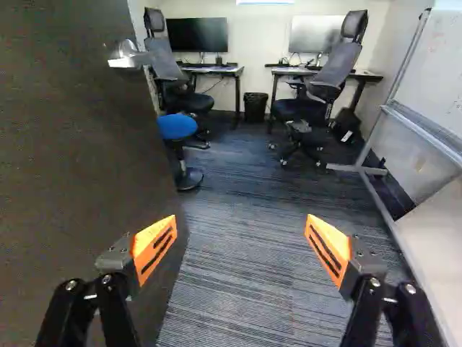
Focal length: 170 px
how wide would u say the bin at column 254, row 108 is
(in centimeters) 31 centimeters.
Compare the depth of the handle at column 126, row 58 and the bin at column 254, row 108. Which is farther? The bin.
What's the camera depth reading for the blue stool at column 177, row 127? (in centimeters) 116 centimeters.
